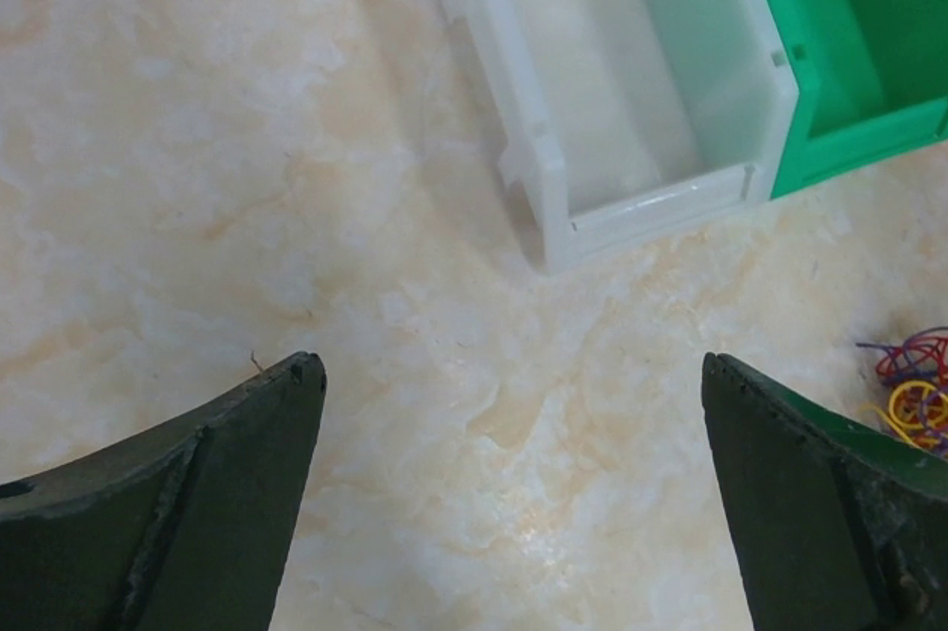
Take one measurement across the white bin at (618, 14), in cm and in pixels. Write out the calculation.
Physical size ≈ 12.8 cm
Edge pixels: (496, 101), (769, 10)
Size in the image = √((769 − 496)² + (101 − 10)²) = 288 px
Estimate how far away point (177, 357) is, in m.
0.306
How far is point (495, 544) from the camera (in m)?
0.323
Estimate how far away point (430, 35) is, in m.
0.337
